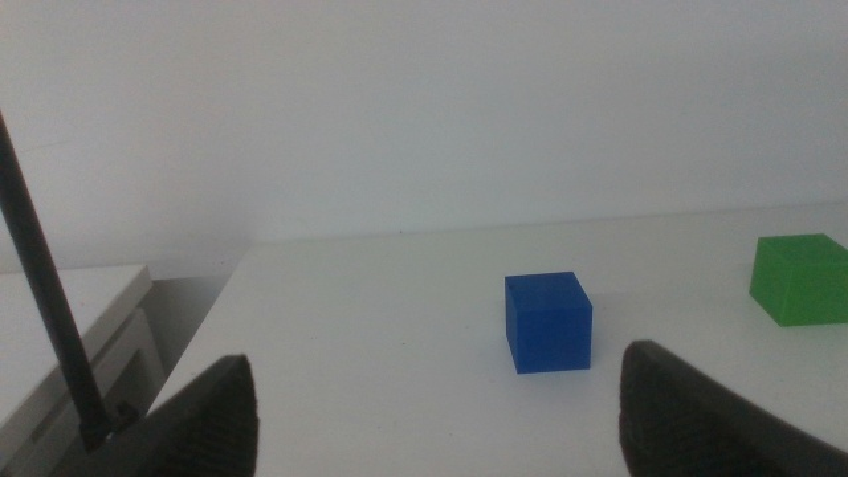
Prompt: If an object sitting exactly at the photo's centre swapped places with the green cube @ (799, 278), which way would the green cube @ (799, 278) move, left or right?
Response: left

Prompt: If a tool sweeps the blue cube @ (549, 305) rightward in the camera image, does the blue cube @ (549, 305) get closer to the green cube @ (799, 278)?
Response: yes

